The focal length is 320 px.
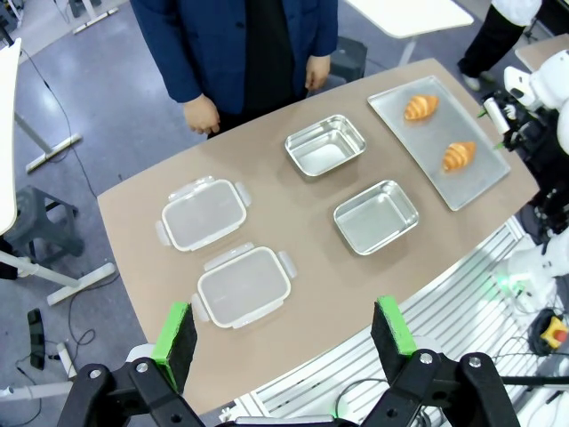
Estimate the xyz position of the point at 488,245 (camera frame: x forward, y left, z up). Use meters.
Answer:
(0.893, -0.657, -0.086)

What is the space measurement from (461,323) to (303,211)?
57.0cm

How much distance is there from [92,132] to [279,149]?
1.698 m

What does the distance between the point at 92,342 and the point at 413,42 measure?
2.228 metres

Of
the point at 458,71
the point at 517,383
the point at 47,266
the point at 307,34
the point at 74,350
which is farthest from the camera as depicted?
the point at 458,71

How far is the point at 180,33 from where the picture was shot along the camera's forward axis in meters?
0.623

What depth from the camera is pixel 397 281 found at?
2.320 feet

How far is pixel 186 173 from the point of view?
78.7 cm

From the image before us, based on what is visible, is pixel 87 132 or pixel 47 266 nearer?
pixel 47 266

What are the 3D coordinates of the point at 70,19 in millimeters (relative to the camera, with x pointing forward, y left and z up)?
(2418, 2284, 2129)

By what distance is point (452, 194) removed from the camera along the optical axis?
792mm

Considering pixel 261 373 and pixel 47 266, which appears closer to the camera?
pixel 261 373

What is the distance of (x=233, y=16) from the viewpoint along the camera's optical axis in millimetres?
585

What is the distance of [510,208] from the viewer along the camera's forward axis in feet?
2.583

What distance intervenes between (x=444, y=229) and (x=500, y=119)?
32.0 centimetres

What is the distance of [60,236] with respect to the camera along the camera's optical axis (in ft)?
4.510

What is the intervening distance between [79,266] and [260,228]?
1403 mm

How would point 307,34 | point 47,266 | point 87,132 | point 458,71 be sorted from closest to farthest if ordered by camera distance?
point 307,34, point 47,266, point 87,132, point 458,71

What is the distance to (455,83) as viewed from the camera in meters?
0.953

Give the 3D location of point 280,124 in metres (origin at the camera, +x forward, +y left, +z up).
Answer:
(0.848, 0.010, 0.255)

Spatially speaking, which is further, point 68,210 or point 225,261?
point 68,210

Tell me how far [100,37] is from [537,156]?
12.345 feet

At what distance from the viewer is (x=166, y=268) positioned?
0.701 m
